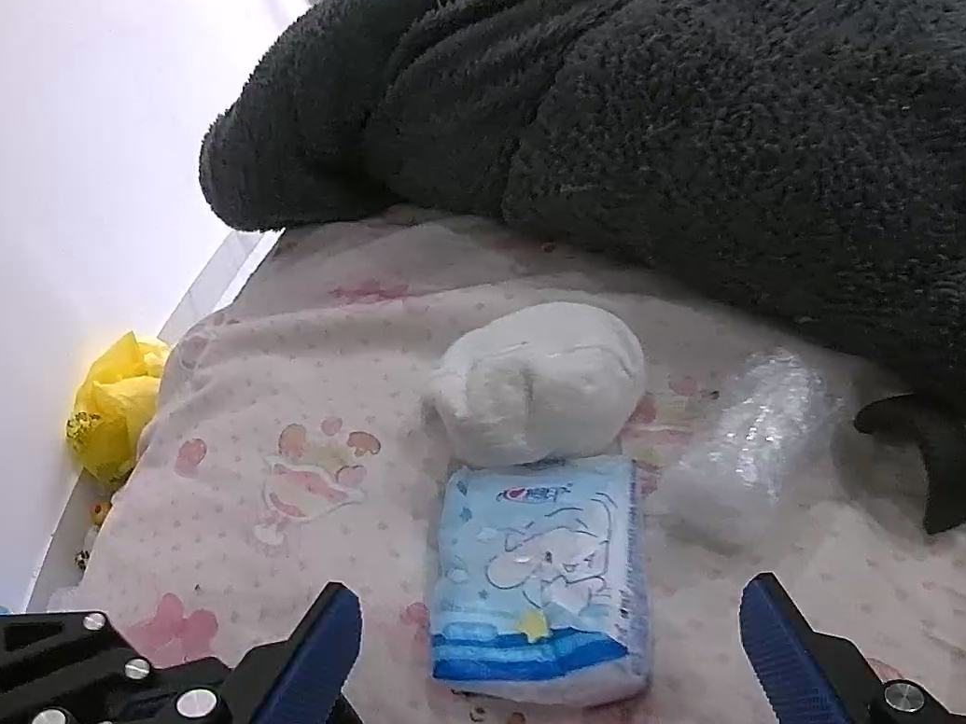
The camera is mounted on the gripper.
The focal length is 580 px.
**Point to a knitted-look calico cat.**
I can't find the knitted-look calico cat in this picture.

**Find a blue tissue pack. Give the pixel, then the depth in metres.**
(542, 583), 0.148 m

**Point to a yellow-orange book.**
I don't see a yellow-orange book.

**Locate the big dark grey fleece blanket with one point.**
(785, 107)

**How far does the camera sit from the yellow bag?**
The distance between the lens and the yellow bag is 0.861 m.

